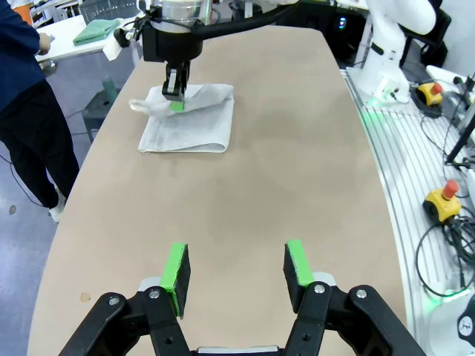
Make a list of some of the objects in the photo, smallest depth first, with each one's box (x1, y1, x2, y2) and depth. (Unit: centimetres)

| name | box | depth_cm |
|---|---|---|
| white cloth | [129, 84, 234, 153] | 55.4 |
| green cloth | [73, 19, 120, 46] | 88.0 |

